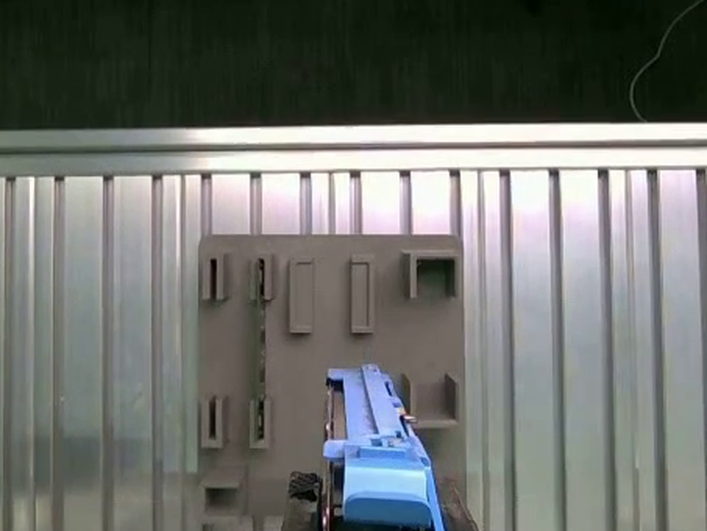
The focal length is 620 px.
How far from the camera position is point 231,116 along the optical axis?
129.6 centimetres

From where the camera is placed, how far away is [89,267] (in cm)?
48.4

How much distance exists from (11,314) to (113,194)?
0.125m

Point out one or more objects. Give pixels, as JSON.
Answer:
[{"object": "grey fixture plate", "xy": [333, 358]}, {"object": "disk", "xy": [375, 458]}]

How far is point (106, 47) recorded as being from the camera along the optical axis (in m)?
1.287

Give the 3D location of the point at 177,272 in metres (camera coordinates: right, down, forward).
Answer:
(-0.140, 0.005, 0.487)

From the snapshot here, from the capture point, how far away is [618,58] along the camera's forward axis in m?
1.312

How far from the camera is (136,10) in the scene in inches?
50.66

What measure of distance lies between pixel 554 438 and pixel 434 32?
102.3cm

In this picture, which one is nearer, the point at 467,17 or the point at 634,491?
the point at 634,491

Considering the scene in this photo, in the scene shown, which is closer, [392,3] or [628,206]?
[628,206]

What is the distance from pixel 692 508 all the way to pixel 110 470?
46.4cm

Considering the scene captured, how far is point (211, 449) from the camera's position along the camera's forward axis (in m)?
0.477

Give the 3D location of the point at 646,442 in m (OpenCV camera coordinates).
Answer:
(0.234, 0.141, 0.502)

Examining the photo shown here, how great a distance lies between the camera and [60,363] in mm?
484

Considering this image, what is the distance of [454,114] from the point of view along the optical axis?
1.304 meters

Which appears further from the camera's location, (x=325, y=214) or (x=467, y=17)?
(x=467, y=17)

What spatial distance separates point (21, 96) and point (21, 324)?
1003 mm
